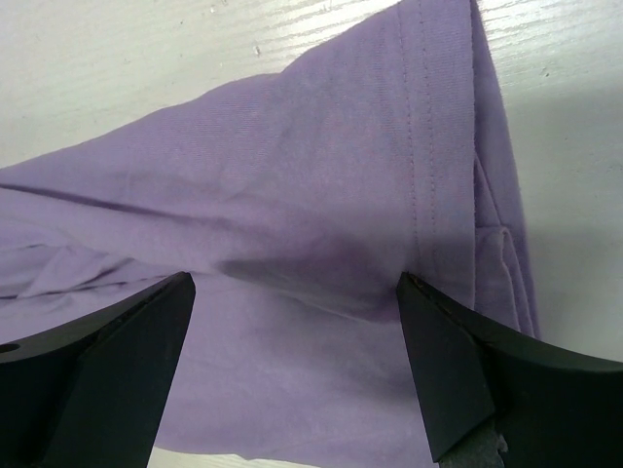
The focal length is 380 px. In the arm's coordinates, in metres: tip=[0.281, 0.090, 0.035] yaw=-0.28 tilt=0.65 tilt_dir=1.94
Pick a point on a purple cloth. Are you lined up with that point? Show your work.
Purple cloth: at (308, 182)
Going straight down, the gripper lands at: (313, 265)
Offset right in the image ≈ -0.003 m
Offset up in the image ≈ 0.036 m
Image right, in the arm's axes = (cos(yaw), sin(yaw)) = (cos(-0.28), sin(-0.28)) = (0.961, -0.276)
Image up, in the arm's axes = (-sin(yaw), cos(yaw)) = (0.276, 0.961)
Move = offset right * image right + offset up * image up = -0.003 * (0.961, -0.276) + 0.036 * (0.276, 0.961) = (0.007, 0.035) m
New position = tip + move = (0.281, 0.090) + (0.007, 0.035) = (0.288, 0.125) m
Length of the move = sqrt(0.007^2 + 0.035^2) = 0.036 m
Lined up (within 0.02 m)? 0.036 >= 0.02, so no
